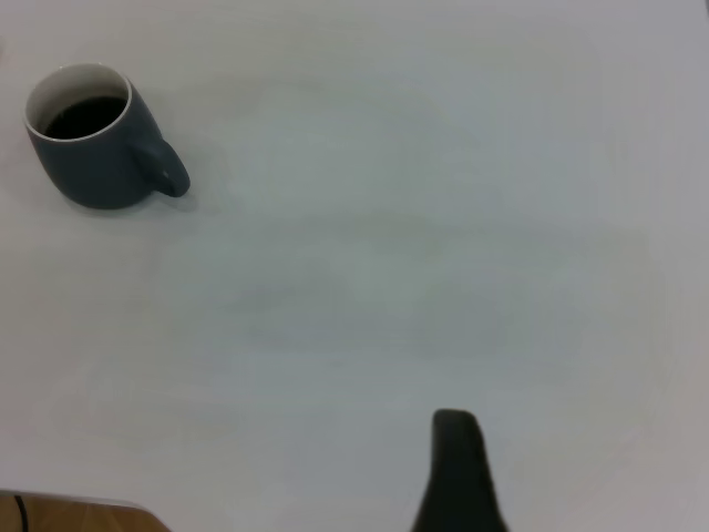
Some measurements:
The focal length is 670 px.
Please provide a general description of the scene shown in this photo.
A dark mug containing a dark liquid stands on a pale, largely empty tabletop. A dark, blurred finger of the gripper extends into view from the bottom edge, and a small area of brown surface is visible beyond the table's edge in the lower left corner.
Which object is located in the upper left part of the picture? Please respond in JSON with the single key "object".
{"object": "mug"}
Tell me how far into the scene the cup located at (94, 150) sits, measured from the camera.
50.3 centimetres
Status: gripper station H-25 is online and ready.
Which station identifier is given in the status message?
H-25
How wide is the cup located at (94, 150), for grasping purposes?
9.5 centimetres
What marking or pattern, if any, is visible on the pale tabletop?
Faint, cloudy smudges
